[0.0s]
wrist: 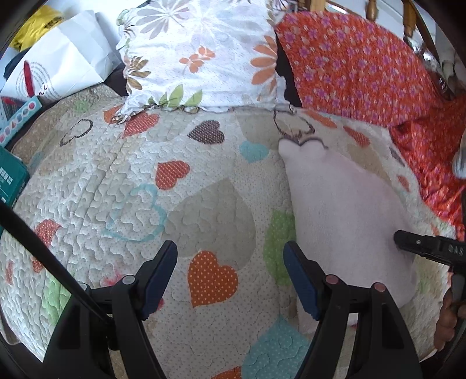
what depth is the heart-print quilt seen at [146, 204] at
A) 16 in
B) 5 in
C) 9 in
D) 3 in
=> C)
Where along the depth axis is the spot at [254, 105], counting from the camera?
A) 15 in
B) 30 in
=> A)
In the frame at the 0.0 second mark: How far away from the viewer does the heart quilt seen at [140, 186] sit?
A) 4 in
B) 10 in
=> B)
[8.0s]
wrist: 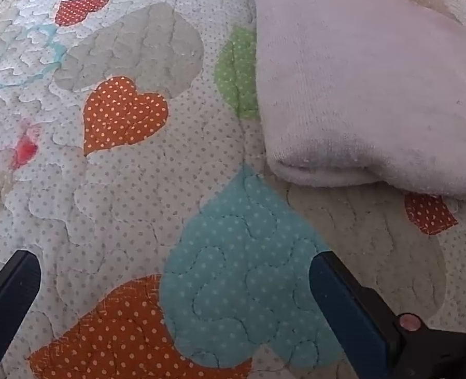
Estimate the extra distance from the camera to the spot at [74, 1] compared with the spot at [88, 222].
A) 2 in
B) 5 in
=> B)
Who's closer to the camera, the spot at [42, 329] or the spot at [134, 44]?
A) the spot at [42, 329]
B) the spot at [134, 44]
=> A)
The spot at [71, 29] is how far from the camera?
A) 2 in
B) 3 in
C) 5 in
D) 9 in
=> D)
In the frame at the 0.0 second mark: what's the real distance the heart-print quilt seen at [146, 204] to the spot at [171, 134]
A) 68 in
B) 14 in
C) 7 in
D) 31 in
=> C)
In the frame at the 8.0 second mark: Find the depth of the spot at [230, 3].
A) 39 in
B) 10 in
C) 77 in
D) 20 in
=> B)
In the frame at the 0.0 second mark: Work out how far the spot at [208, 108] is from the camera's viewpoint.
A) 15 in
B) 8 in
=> A)
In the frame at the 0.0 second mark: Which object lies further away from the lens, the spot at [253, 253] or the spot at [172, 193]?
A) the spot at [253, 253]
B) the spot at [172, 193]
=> B)
